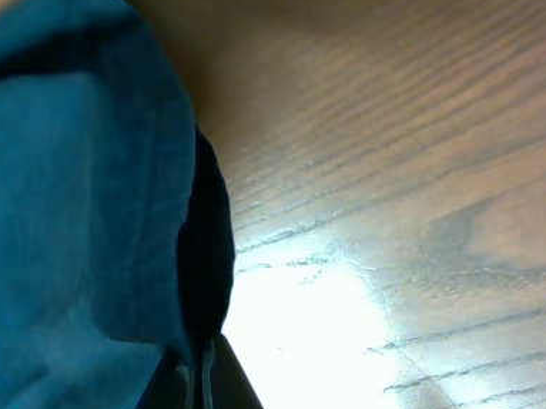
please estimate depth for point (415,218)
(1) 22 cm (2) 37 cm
(1)
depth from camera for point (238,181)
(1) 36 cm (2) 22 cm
(2)
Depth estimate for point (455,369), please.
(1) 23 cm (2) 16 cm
(1)
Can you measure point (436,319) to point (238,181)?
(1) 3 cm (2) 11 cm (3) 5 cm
(2)
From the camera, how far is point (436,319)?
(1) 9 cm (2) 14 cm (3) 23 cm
(3)
